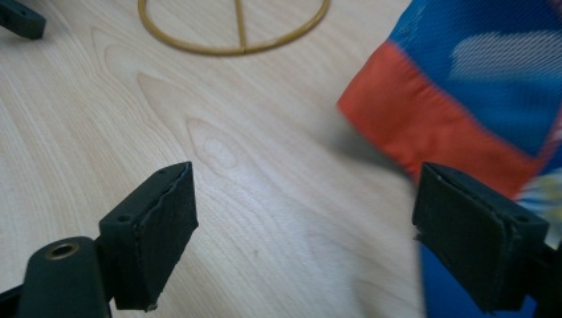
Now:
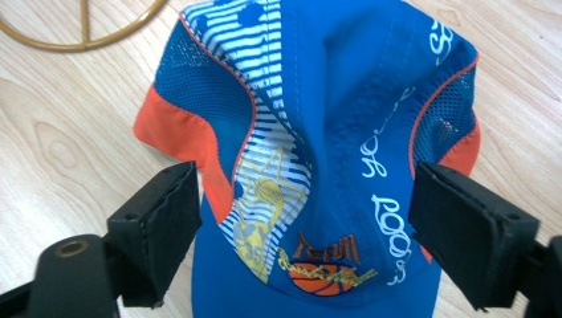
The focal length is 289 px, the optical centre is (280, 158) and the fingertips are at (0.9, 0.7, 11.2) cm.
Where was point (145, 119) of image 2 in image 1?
[365, 90]
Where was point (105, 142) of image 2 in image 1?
[272, 140]
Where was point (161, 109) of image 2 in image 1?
[396, 71]
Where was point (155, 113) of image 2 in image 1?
[387, 77]
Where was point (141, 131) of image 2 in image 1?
[352, 106]
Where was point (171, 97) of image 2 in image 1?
[421, 51]
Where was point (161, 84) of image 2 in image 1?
[415, 30]
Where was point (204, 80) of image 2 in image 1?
[487, 20]
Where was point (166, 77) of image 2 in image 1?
[428, 19]
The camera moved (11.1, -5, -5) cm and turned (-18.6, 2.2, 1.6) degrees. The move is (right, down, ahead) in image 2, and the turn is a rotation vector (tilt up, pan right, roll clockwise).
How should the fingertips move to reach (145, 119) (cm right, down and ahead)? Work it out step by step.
In image 1: (365, 90)
Lens distortion: small
Corrected for the turn = (365, 90) rotated by (18.6, -2.2, -1.6) degrees = (361, -23)
Shift in x = 361 - 145 = 216 px
Pixels from centre = 361 - 280 = 81 px
Depth = (focal length * move right - pixels from centre * move ahead) / shift = (289 * 11.1 - 81 * (-5)) / 216 = (3207.9 - (-405)) / 216 = 3612.9 / 216 = 16.7 cm
Right of the camera = (x - centre x) * depth / focal length = (145 - 280) * 16.7 / 289 = -7.8 cm
Down from the camera = (y - centre y) * depth / focal length = (119 - 158) * 16.7 / 289 = -2.3 cm
Offset = (right, down, depth) - fingertips = (-7.8, -2.3, 16.7) - (0.9, 0.7, 11.2) = (-8.7, -3.0, 5.5) cm
Is that point where the fingertips would close? no
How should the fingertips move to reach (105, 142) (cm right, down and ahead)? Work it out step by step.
In image 1: (272, 140)
Lens distortion: small
Corrected for the turn = (272, 140) rotated by (18.6, -2.2, -1.6) degrees = (258, 41)
Shift in x = 258 - 105 = 153 px
Pixels from centre = 258 - 280 = -22 px
Depth = (focal length * move right - pixels from centre * move ahead) / shift = (289 * 11.1 - (-22) * (-5)) / 153 = (3207.9 - 110) / 153 = 3097.9 / 153 = 20.2 cm
Right of the camera = (x - centre x) * depth / focal length = (105 - 280) * 20.2 / 289 = -12.2 cm
Down from the camera = (y - centre y) * depth / focal length = (142 - 158) * 20.2 / 289 = -1.1 cm
Offset = (right, down, depth) - fingertips = (-12.2, -1.1, 20.2) - (0.9, 0.7, 11.2) = (-13.1, -1.8, 9.0) cm
Is that point where the fingertips would close? no
